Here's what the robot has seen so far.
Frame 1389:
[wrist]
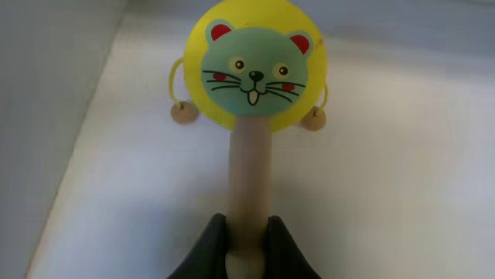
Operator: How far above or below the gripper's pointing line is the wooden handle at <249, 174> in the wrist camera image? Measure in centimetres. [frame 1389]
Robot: up 2.0 centimetres
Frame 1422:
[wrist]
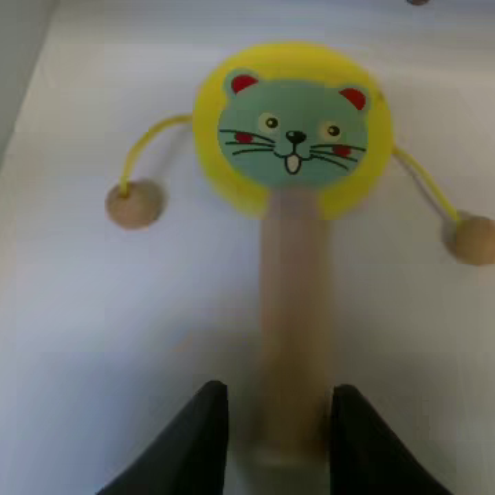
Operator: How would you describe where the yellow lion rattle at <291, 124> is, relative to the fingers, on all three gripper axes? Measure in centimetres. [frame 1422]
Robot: right 0.2 centimetres, then up 5.2 centimetres, then forward 2.4 centimetres
